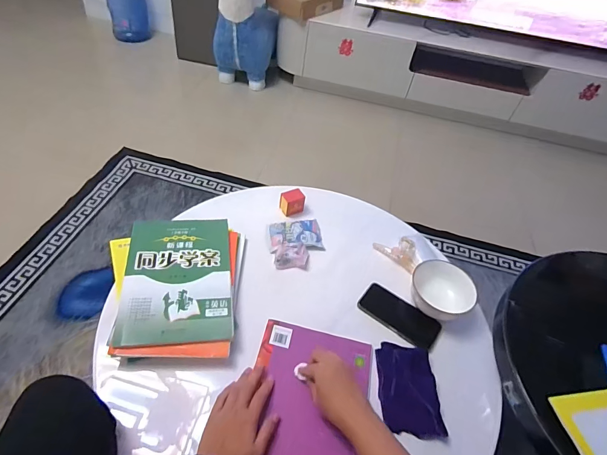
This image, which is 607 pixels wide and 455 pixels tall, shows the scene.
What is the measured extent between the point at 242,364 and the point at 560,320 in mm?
619

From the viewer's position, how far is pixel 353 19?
204.4 centimetres

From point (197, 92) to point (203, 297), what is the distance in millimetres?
1926

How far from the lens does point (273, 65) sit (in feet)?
7.366

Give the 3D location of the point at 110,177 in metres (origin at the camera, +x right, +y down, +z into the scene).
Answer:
(-0.833, -0.216, 1.539)

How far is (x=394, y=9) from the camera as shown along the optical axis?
196.3 cm

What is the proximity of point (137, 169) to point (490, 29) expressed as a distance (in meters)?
1.898

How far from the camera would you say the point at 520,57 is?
198.2 centimetres

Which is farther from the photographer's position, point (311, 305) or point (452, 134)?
point (452, 134)

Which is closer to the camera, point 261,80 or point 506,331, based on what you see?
point 506,331

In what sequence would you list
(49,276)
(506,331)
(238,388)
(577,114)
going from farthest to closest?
(577,114)
(49,276)
(506,331)
(238,388)

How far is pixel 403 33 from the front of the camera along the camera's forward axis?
2.021 metres

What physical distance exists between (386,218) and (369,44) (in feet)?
4.557

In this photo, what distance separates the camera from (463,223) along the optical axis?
5.822 feet

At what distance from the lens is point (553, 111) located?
200.7 centimetres

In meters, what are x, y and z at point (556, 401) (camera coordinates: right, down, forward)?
(0.405, 0.281, 0.618)

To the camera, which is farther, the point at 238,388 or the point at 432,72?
the point at 432,72

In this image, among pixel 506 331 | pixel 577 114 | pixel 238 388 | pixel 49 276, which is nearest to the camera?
pixel 238 388

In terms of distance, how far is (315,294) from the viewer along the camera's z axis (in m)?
0.808

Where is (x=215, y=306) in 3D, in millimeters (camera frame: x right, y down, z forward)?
(-170, 153, 700)

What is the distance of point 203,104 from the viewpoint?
227.5cm

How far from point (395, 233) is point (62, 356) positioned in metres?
0.978

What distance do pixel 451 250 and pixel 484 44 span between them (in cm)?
122.7
